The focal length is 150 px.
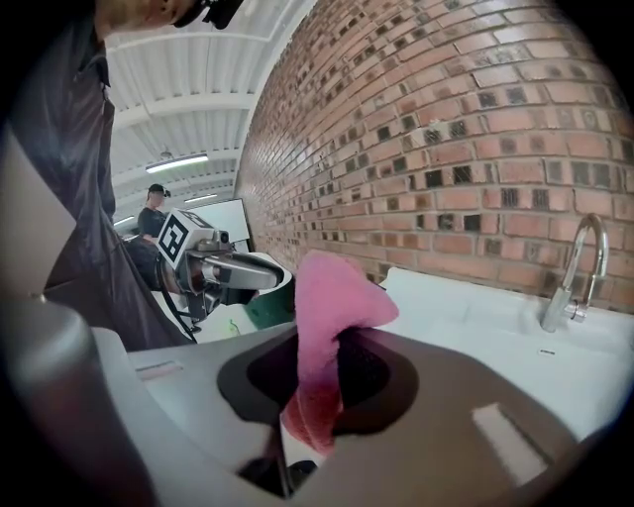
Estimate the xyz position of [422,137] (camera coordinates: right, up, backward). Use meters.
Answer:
(0.288, 0.316, -0.312)

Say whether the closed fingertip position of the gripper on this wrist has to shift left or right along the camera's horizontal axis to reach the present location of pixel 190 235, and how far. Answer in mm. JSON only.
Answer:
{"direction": "left", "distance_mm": 164}

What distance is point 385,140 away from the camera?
40.3cm

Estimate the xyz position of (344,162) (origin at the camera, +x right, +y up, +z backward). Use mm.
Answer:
(104, 366, -577)

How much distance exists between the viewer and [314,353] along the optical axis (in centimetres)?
8.3

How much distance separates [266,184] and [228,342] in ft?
5.406

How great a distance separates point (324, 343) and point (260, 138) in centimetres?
190.1

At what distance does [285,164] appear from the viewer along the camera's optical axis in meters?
1.005

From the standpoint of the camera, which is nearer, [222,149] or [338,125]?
[338,125]

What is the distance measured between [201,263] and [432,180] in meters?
0.542

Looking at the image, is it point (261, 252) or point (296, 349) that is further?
point (261, 252)

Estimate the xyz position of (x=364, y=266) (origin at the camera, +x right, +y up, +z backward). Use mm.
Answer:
(199, -76, -652)

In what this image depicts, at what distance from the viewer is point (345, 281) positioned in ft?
0.300

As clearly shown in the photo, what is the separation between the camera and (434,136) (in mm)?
286

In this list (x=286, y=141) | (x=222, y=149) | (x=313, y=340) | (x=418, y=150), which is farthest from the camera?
(x=222, y=149)

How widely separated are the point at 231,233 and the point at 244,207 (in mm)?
624

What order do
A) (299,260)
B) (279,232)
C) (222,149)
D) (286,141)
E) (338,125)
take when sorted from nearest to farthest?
(338,125) → (286,141) → (299,260) → (279,232) → (222,149)

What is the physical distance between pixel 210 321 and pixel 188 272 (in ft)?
7.052

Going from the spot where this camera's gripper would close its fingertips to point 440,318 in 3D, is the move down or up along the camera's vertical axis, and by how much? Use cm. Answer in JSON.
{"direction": "down", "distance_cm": 11.7}

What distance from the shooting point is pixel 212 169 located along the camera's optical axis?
341.5 centimetres

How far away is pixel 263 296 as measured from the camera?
117.7 centimetres

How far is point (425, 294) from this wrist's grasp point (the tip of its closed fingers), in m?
0.420

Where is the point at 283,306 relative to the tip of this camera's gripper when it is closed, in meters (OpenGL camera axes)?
(-0.327, -0.479, -1.233)

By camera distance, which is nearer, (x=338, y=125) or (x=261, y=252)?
(x=338, y=125)

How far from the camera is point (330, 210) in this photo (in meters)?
0.741

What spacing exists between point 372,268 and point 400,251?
0.158 metres

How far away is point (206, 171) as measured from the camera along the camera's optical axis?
3.398 metres
